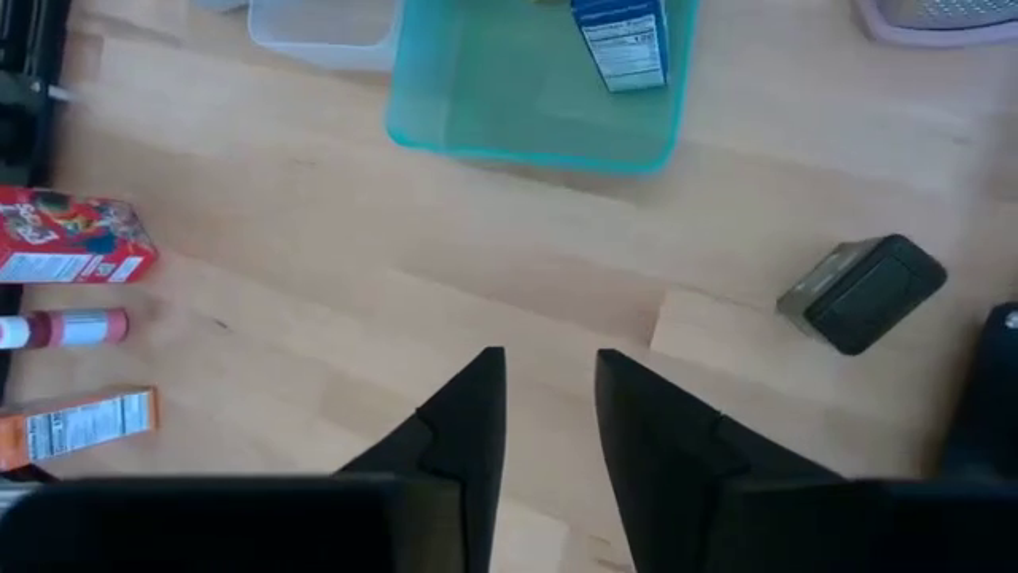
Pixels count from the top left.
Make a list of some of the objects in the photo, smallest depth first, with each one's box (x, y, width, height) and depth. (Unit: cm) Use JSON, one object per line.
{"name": "black plastic object", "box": [778, 234, 168, 121], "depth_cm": 24.3}
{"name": "black plastic object", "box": [938, 302, 80, 179], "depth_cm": 27.3}
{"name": "blue box", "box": [571, 0, 99, 92], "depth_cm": 27.4}
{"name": "teal plastic bin", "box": [387, 0, 311, 173], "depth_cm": 38.5}
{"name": "orange box", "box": [0, 385, 157, 86], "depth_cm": 41.2}
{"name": "red food box", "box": [0, 186, 157, 97], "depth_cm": 42.2}
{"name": "clear plastic container", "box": [248, 0, 154, 70], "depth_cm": 43.6}
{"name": "pink bottle", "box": [0, 309, 129, 40], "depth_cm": 45.5}

